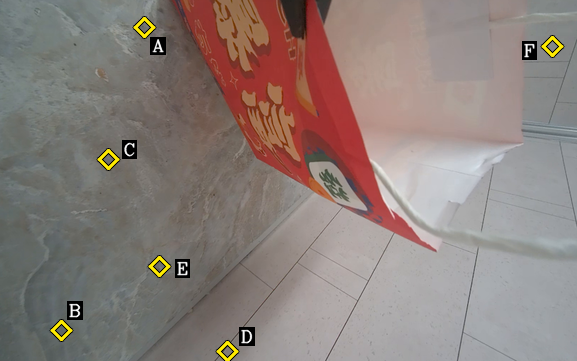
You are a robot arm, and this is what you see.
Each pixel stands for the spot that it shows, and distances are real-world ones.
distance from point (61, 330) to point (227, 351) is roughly 0.187 m
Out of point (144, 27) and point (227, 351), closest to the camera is point (144, 27).
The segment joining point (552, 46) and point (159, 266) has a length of 0.972 m.
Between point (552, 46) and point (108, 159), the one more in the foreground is point (108, 159).
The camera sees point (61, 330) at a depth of 0.277 m.
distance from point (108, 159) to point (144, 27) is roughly 0.134 m
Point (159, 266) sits 0.338 m from the camera.
